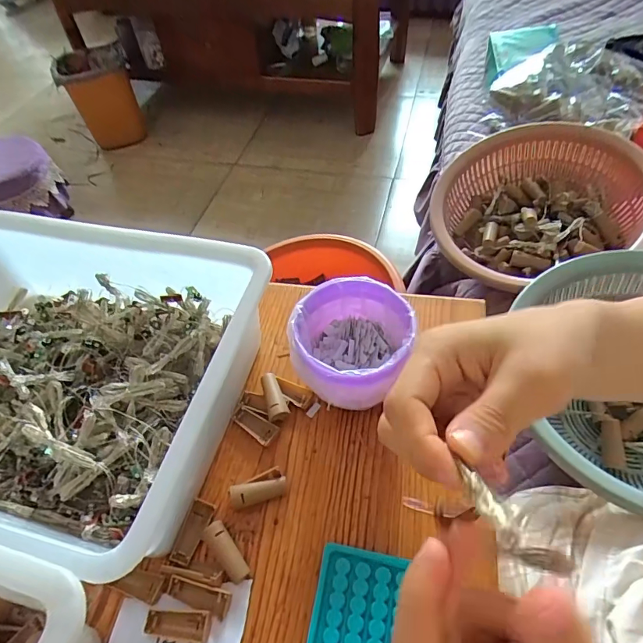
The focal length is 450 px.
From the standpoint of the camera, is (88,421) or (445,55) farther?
(445,55)

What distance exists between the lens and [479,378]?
0.187 metres

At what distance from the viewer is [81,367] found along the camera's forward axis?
0.421 m

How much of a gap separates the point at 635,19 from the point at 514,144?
2.474ft

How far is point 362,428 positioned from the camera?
0.427 m

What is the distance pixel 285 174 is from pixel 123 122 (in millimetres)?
619

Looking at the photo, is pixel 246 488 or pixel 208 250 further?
pixel 208 250

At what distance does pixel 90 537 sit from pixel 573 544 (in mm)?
383

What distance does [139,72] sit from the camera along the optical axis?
1.722 meters

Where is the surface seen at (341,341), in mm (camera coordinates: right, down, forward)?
(20, 20, 444)

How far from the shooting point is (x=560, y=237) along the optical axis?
60.3 centimetres

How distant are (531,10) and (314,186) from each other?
0.752m

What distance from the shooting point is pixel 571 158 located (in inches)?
25.77

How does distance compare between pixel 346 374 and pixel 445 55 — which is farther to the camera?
pixel 445 55

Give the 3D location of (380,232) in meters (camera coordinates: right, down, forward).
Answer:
(0.181, -0.273, 1.372)

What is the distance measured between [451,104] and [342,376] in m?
0.887

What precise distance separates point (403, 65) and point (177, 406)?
2.048 meters

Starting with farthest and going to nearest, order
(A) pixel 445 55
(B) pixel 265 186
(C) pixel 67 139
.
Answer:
1. (A) pixel 445 55
2. (C) pixel 67 139
3. (B) pixel 265 186

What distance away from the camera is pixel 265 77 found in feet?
5.309

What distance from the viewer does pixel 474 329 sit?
0.196 m

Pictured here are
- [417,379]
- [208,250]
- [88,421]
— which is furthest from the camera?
[208,250]

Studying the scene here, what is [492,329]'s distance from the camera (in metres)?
0.195

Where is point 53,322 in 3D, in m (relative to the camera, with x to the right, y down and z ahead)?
(-0.280, 0.001, 0.465)
